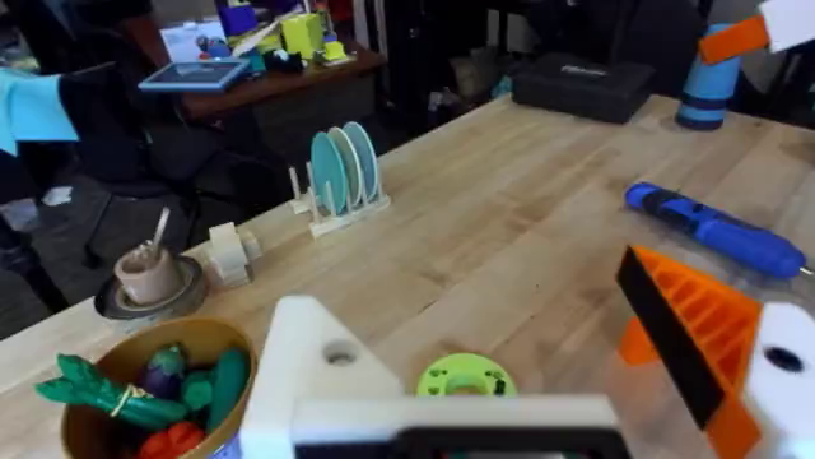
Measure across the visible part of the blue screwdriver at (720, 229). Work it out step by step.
Real span: about 4.4 cm
Endpoints: (712, 249), (727, 214)
Span in the image = sqrt((727 - 712)^2 + (249 - 214)^2) = 38 px
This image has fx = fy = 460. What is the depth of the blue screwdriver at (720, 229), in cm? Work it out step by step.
Depth = focal length * real span / span in the image = 460 * 4.4 / 38 = 53.3 cm
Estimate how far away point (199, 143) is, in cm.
187.2
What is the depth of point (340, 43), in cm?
159.0
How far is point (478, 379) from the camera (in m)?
0.424
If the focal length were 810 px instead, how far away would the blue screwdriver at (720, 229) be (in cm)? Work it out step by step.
Depth = focal length * real span / span in the image = 810 * 4.4 / 38 = 93.8 cm
